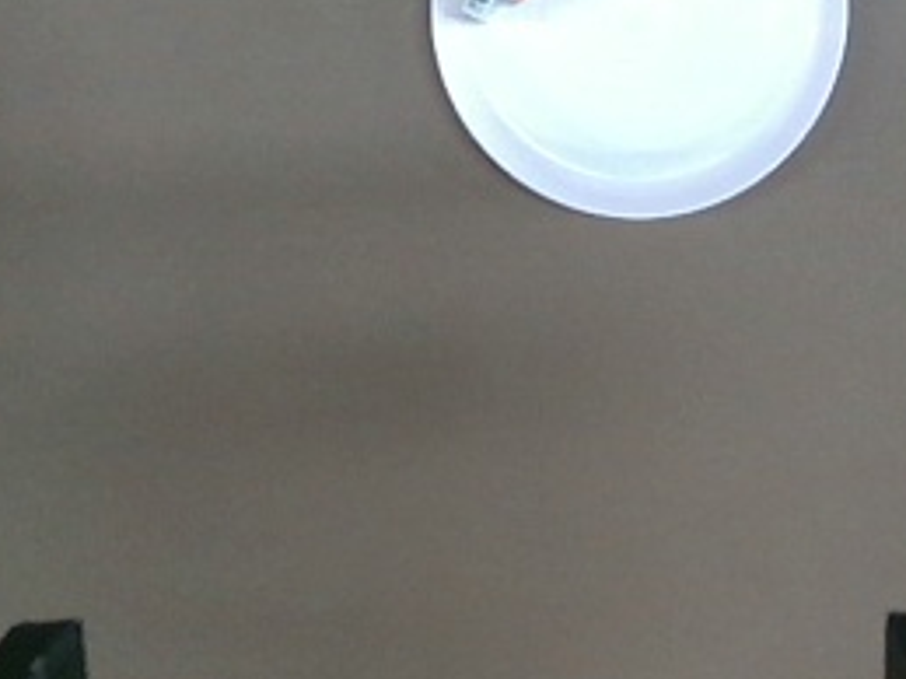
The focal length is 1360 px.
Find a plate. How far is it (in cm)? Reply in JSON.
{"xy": [662, 64], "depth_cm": 61.4}
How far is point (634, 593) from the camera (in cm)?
64.8
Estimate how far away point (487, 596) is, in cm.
65.0
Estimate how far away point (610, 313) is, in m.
0.633
